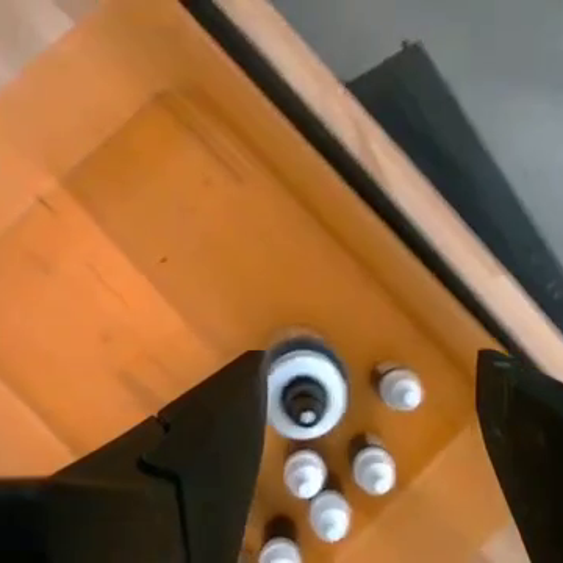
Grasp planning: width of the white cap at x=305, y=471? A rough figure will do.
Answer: 19 mm
